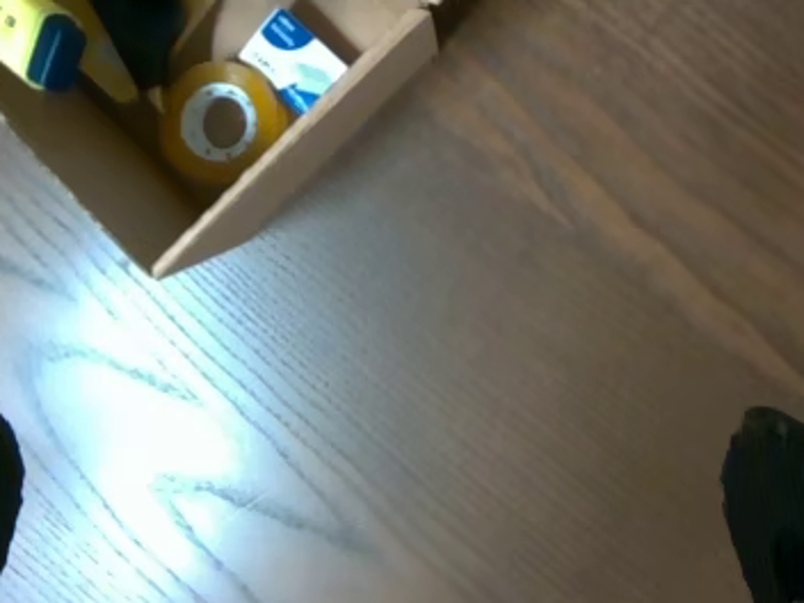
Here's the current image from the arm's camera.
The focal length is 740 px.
<question>With columns numbered from the right edge, is the column shift that would bring the tape roll to the centre negative or positive?</question>
<answer>negative</answer>
<question>Which direction, right or left, would the tape roll travel in this view if relocated to the gripper's other side?</question>
<answer>right</answer>
